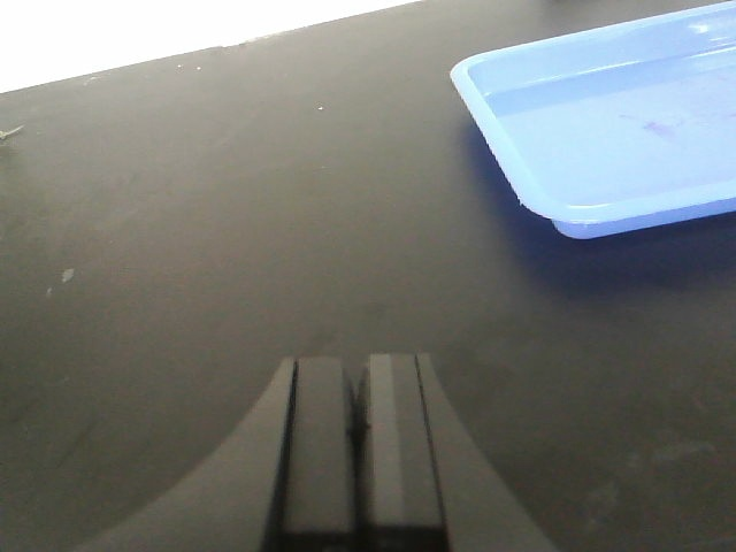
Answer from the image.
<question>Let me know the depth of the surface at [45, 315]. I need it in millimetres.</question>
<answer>360 millimetres</answer>
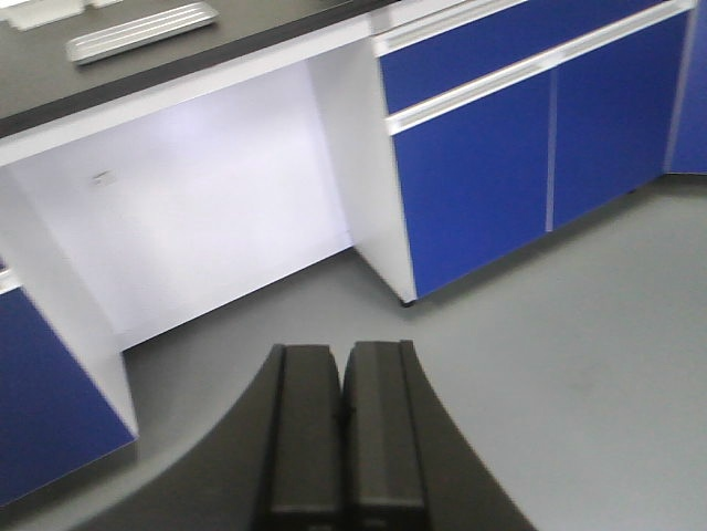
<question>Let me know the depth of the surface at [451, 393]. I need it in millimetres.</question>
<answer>1116 millimetres</answer>
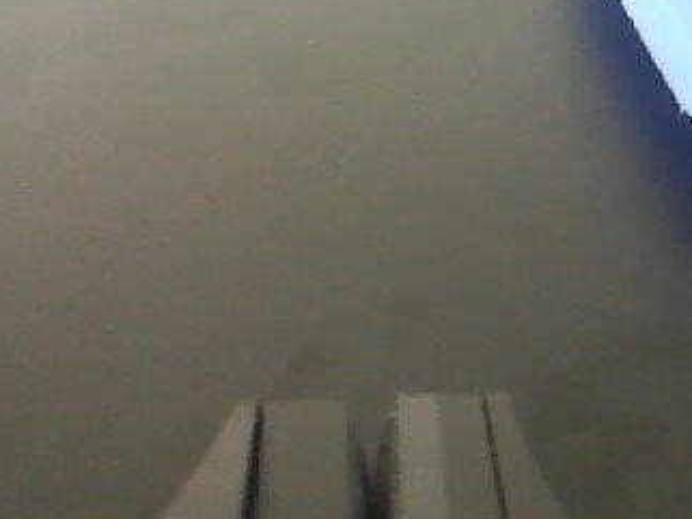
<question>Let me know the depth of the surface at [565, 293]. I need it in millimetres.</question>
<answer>299 millimetres</answer>
